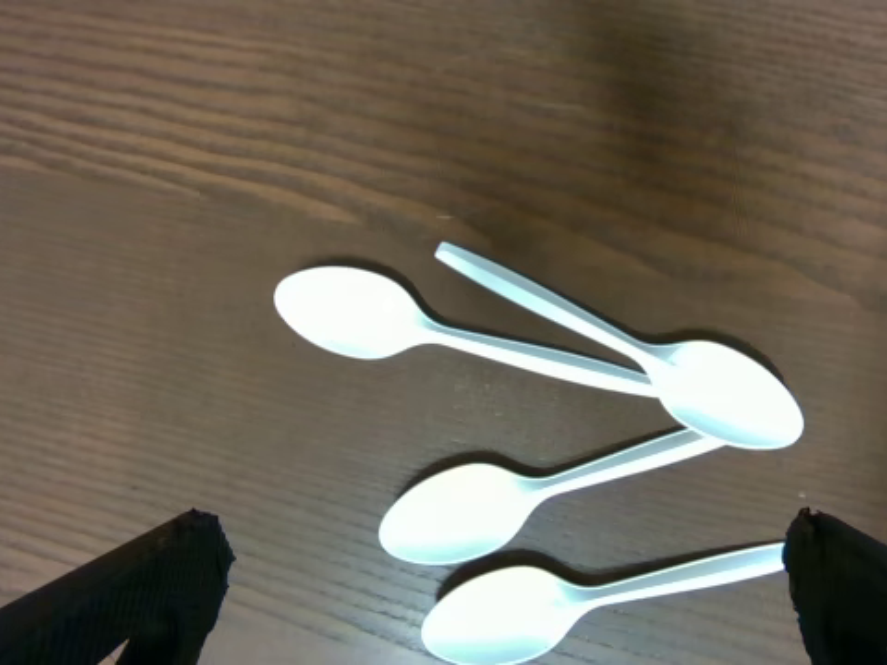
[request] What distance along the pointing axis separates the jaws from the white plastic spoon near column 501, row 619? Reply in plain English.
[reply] The white plastic spoon near column 501, row 619 is 9.9 cm ahead.
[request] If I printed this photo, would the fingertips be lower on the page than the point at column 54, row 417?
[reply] Yes.
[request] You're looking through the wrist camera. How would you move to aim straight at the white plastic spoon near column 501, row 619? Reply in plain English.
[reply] The move is 0.1 cm right and 14.2 cm down.
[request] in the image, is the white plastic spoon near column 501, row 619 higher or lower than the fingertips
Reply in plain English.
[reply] In the image, the white plastic spoon near column 501, row 619 appears lower than the fingertips.
